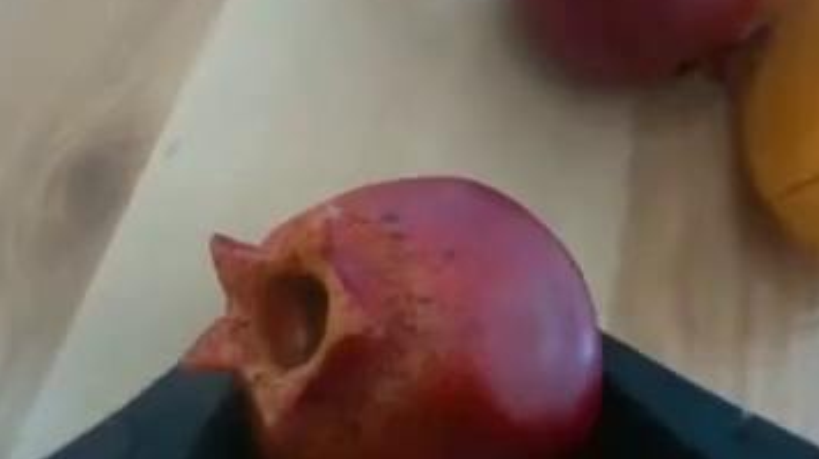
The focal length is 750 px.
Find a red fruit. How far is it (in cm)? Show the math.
Pixel: (402, 337)
Edges: (252, 419), (591, 305)
Span in pixels = sqrt((591 - 252)^2 + (419 - 305)^2) = 358 px
Real span ≈ 4.1 cm
Depth = focal length * real span / span in pixels = 750 * 4.1 / 358 = 8.6 cm
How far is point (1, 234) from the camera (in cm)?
11.8
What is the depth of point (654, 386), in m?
0.081
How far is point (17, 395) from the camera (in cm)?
10.9
